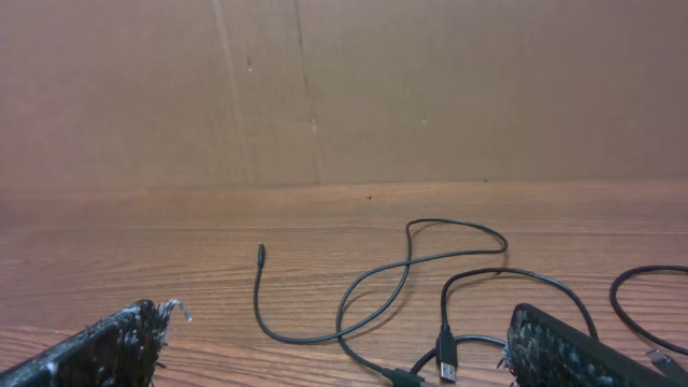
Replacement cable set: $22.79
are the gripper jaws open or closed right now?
They're open, with a wide gap between them.
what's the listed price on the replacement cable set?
$22.79
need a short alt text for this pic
Black cables lying on a wood-grain surface in front of a plain brown panel, with dark gripper fingers at the lower edges.
How far back from the lens is the point at <620, 198>? Report lengths in cm.
49.8 centimeters
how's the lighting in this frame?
Dim but fairly even
